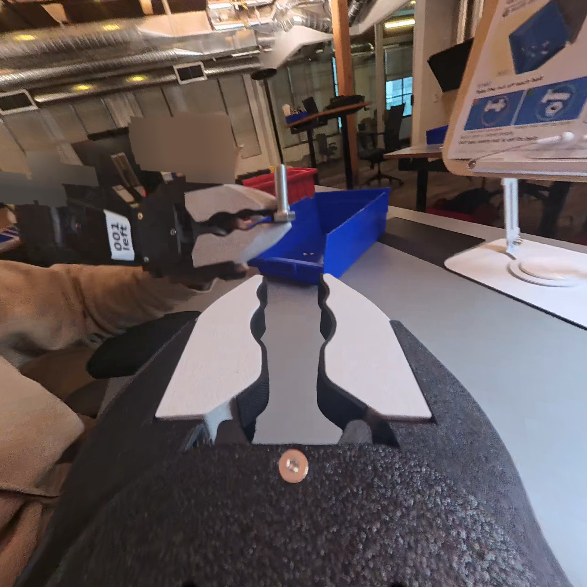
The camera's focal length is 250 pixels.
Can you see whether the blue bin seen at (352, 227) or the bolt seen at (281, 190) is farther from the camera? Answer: The blue bin.
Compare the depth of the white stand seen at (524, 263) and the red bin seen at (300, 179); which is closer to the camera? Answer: The white stand.
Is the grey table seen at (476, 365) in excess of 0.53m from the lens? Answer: No.
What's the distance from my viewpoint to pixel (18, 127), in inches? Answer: 185.7in.
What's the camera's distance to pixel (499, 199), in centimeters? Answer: 245.8cm.
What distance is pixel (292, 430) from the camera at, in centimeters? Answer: 24.2cm.
